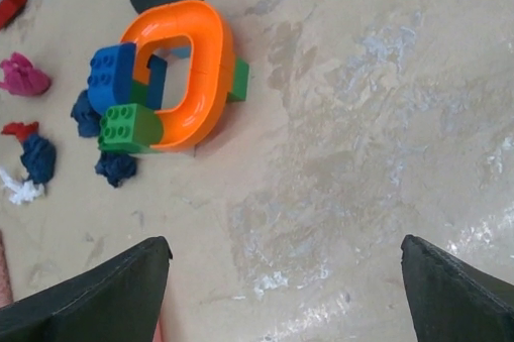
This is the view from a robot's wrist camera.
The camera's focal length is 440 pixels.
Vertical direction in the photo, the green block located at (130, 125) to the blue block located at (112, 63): up.
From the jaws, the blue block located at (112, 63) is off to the left as seen in the photo.
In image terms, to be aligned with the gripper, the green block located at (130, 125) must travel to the right.
